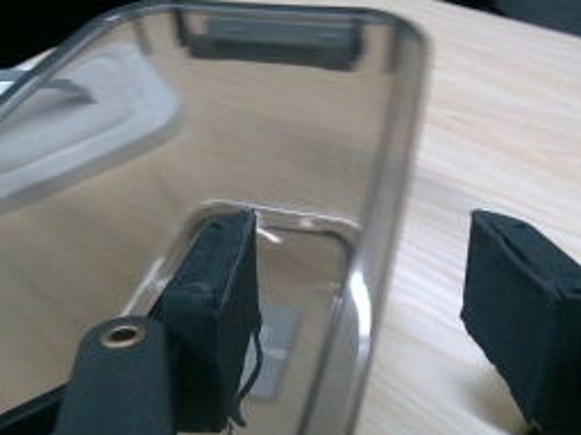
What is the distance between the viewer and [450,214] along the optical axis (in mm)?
308

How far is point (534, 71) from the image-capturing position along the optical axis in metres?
0.405

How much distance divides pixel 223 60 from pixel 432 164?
16.5cm

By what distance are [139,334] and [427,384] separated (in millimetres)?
203

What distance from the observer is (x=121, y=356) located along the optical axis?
0.203ft

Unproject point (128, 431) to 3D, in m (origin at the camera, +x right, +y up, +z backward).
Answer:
(-0.016, -0.022, -0.050)

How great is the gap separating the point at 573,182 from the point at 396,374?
184 mm

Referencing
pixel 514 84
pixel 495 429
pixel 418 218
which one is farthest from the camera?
pixel 514 84

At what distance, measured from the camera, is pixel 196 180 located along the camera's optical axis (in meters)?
0.301

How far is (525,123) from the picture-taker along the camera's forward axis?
36.1 cm

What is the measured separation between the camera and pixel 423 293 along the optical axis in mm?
272

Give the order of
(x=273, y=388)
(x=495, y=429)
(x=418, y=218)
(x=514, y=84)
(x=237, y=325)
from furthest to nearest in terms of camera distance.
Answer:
(x=514, y=84) → (x=418, y=218) → (x=273, y=388) → (x=495, y=429) → (x=237, y=325)

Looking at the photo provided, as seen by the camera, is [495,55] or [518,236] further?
[495,55]

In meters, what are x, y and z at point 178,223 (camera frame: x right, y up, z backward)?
(-0.067, -0.003, -0.299)

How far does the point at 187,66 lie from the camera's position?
25.7 centimetres

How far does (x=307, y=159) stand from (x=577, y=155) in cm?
19.4

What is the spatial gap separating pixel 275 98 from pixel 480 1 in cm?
178.6

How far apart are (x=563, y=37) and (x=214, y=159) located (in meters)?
0.354

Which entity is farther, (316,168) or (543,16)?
(543,16)

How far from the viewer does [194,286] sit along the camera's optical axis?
7.2 centimetres

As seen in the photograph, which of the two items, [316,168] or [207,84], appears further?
[316,168]

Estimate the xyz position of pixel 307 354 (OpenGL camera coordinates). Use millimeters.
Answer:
(9, -71, -255)

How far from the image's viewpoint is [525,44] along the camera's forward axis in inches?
17.14
